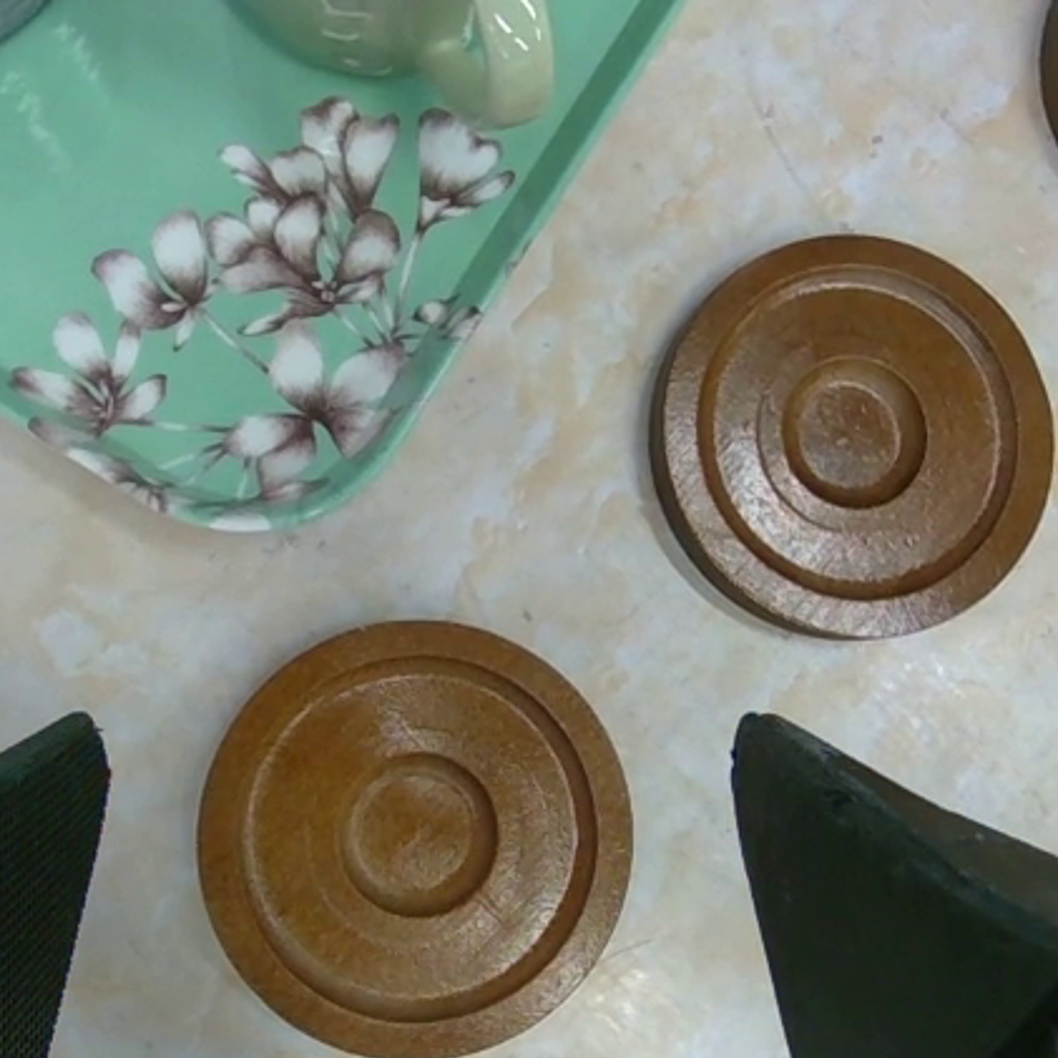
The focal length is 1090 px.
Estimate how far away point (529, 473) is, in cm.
29.1
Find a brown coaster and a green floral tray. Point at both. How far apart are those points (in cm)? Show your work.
Brown coaster: at (418, 792), depth ~ 27.7 cm
Green floral tray: at (174, 232), depth ~ 28.4 cm
Difference in the image plane ~ 15.9 cm
Depth difference = 28.4 - 27.7 = 0.7 cm
Straight-line distance = sqrt(difference in the image plane**2 + depth difference**2) = sqrt(15.9**2 + 0.7**2) = 15.9 cm
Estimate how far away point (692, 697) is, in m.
0.291
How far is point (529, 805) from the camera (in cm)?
27.7
